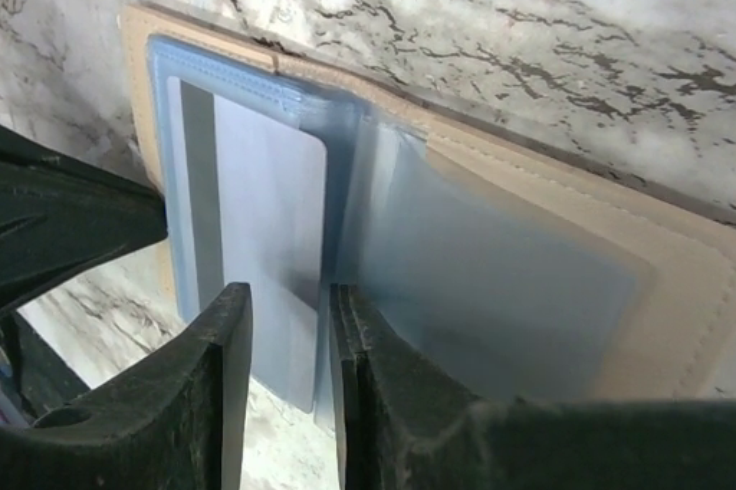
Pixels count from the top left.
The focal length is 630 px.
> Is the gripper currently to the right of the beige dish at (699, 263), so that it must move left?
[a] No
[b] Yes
a
